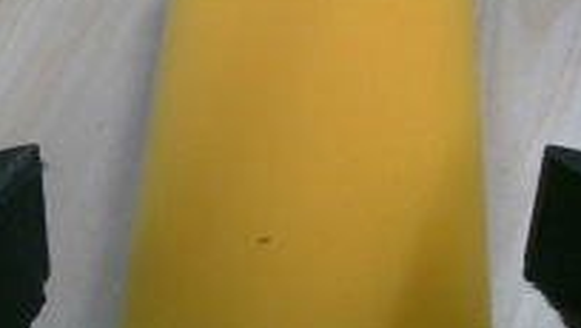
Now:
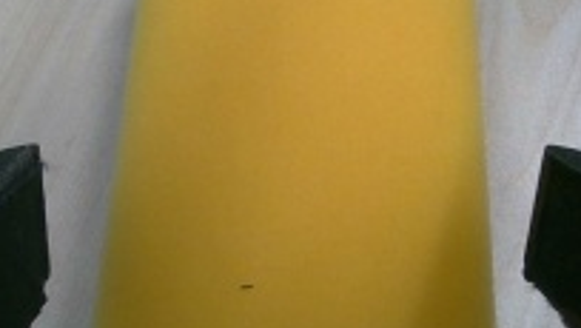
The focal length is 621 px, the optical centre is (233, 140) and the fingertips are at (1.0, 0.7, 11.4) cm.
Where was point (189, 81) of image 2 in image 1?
[213, 66]
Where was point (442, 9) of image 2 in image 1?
[443, 3]
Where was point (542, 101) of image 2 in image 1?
[539, 92]
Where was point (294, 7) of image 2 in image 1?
[308, 3]
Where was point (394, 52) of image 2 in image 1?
[398, 42]
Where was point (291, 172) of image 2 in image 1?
[303, 152]
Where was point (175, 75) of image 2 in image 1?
[200, 60]
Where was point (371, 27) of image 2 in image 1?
[378, 20]
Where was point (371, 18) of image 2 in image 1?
[378, 12]
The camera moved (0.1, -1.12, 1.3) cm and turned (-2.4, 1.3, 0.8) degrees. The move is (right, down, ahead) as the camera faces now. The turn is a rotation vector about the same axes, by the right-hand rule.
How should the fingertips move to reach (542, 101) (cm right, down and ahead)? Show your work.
In image 1: (539, 92)
Lens distortion: small
With the camera's turn undone = (539, 92) rotated by (2.4, -1.3, -0.8) degrees = (522, 62)
Disparity in y = 62 - 101 = -39 px
Pixels from centre = 62 - 140 = -78 px
Depth = (focal length * move down - pixels from centre * move ahead) / disparity = (621 * (-1.12) - (-78) * 1.3) / (-39) = (-695.52 - (-101.4)) / (-39) = -594.12 / (-39) = 15.2 cm
Right of the camera = (x - centre x) * depth / focal length = (542 - 233) * 15.2 / 621 = 7.6 cm
Down from the camera = (y - centre y) * depth / focal length = (101 - 140) * 15.2 / 621 = -1.0 cm
Offset = (right, down, depth) - fingertips = (7.6, -1.0, 15.2) - (1.0, 0.7, 11.4) = (6.6, -1.7, 3.8) cm
Between the fingers? no
